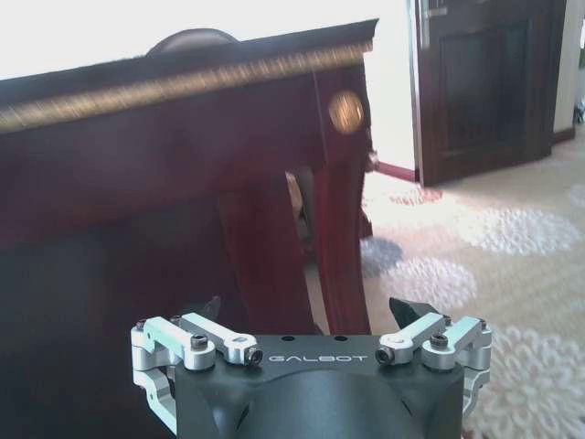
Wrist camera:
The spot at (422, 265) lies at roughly 136 cm from the camera.
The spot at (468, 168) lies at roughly 208 cm from the camera.
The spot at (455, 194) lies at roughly 192 cm from the camera.
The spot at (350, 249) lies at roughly 57 cm from the camera.
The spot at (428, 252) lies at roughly 144 cm from the camera.
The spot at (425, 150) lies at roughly 201 cm from the camera.
